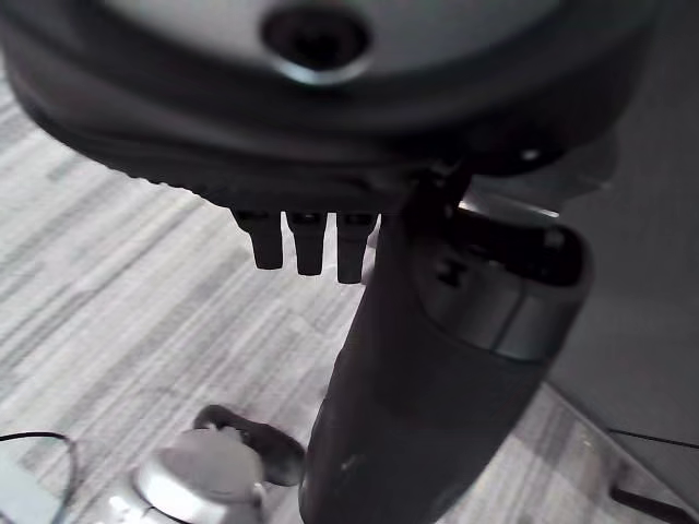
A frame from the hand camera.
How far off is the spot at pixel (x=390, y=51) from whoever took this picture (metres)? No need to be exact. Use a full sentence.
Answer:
The estimated depth of the spot at pixel (x=390, y=51) from the camera is 0.04 m.
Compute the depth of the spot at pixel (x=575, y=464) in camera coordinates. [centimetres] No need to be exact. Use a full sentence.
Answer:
The spot at pixel (x=575, y=464) appears at a camera distance of 70 cm.
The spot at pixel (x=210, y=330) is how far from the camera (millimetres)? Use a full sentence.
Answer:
The distance from the camera to the spot at pixel (x=210, y=330) is 582 mm.
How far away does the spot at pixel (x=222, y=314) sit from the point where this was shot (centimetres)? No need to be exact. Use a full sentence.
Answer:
The z-distance from the camera to the spot at pixel (x=222, y=314) is 59 cm.
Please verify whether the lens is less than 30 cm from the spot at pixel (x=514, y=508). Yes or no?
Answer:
No
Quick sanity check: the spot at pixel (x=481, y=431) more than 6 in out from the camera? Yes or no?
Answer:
No
